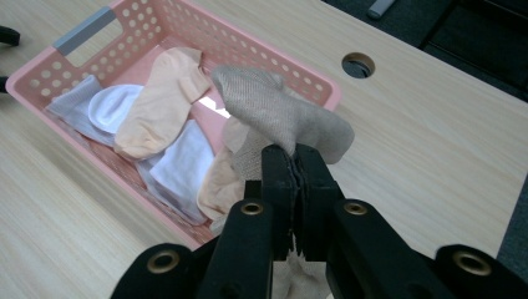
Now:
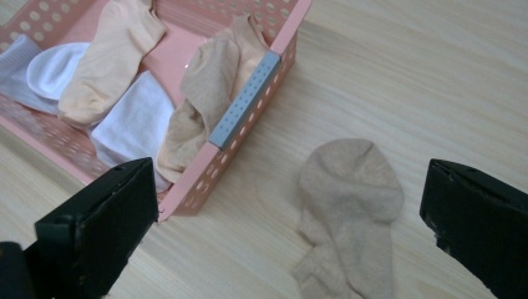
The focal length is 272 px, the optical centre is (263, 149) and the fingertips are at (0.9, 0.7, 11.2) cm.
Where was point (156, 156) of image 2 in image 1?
[197, 194]
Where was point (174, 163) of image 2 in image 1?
[214, 203]
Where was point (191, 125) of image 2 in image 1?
[231, 173]
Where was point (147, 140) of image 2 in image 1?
[190, 180]
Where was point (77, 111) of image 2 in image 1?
[133, 147]
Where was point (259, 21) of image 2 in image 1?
[294, 87]
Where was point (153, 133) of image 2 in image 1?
[195, 175]
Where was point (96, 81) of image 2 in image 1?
[152, 124]
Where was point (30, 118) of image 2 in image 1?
[86, 145]
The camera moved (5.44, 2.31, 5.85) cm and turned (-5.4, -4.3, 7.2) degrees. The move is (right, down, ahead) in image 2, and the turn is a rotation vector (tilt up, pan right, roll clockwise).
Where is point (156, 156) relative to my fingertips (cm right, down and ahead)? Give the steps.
Match in image 1: (197, 194)
Lens distortion: small
Without the rotation = (197, 194) rotated by (5.4, 4.3, -7.2) degrees = (223, 174)
Parallax in x = 223 - 156 = 67 px
Pixels from centre = 223 - 263 = -40 px
Depth = (focal length · move right - pixels from centre · move ahead) / parallax = (272 · 5.44 - (-40) · 5.85) / 67 = (1479.68 - (-234)) / 67 = 1713.68 / 67 = 25.6 cm
Right of the camera = (x - centre x) · depth / focal length = (156 - 263) · 25.6 / 272 = -10.1 cm
Down from the camera = (y - centre y) · depth / focal length = (156 - 149) · 25.6 / 272 = 0.7 cm
Offset = (right, down, depth) - fingertips = (-10.1, 0.7, 25.6) - (0.9, 0.7, 11.2) = (-11.0, 0.0, 14.4) cm
Between the fingers? no
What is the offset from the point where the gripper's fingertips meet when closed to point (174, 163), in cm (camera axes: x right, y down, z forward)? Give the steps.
Match in image 1: (214, 203)
Lens distortion: small
Without the rotation = (214, 203) rotated by (5.4, 4.3, -7.2) degrees = (241, 181)
Parallax in x = 241 - 174 = 67 px
Pixels from centre = 241 - 263 = -22 px
Depth = (focal length · move right - pixels from centre · move ahead) / parallax = (272 · 5.44 - (-22) · 5.85) / 67 = (1479.68 - (-128.7)) / 67 = 1608.38 / 67 = 24.0 cm
Right of the camera = (x - centre x) · depth / focal length = (174 - 263) · 24.0 / 272 = -7.9 cm
Down from the camera = (y - centre y) · depth / focal length = (163 - 149) · 24.0 / 272 = 1.2 cm
Offset = (right, down, depth) - fingertips = (-7.9, 1.2, 24.0) - (0.9, 0.7, 11.2) = (-8.8, 0.5, 12.8) cm
Between the fingers? no
